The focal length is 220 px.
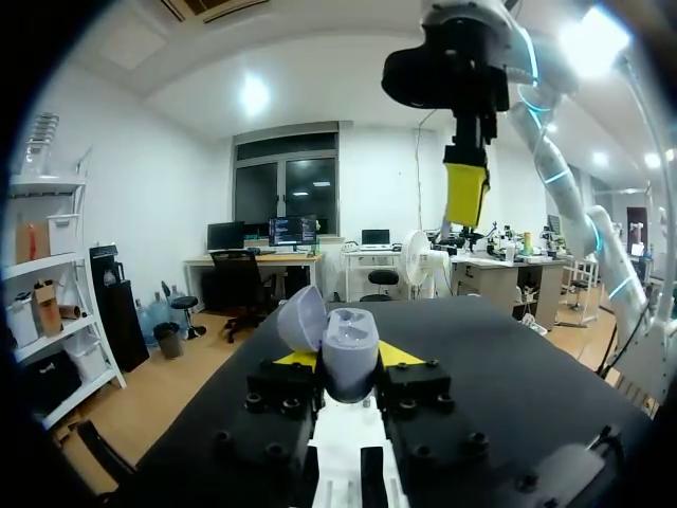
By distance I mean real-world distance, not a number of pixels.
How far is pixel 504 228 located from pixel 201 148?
13.160ft

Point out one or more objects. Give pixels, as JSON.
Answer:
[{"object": "case", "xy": [347, 340]}]

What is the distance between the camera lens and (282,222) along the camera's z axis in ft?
7.90

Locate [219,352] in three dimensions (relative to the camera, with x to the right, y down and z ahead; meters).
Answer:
(-1.116, 0.812, 1.568)

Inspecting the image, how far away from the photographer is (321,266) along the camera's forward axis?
8.672ft

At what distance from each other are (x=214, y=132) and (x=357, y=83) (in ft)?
6.75

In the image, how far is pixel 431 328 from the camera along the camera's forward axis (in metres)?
0.49

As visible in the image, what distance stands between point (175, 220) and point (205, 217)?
1.937 feet

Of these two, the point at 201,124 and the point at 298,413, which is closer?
the point at 298,413

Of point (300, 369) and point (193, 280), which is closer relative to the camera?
point (300, 369)

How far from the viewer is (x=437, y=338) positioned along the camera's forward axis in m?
0.43

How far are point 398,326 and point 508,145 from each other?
348.9 cm

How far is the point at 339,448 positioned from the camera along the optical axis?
0.577 ft

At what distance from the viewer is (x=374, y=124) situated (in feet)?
8.65

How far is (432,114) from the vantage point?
7.136 feet

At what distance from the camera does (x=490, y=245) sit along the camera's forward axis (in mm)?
2211

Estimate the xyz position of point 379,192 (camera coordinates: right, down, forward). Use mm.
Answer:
(397, -866, 2775)

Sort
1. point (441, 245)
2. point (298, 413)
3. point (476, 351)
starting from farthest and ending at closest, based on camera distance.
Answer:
point (441, 245) → point (476, 351) → point (298, 413)
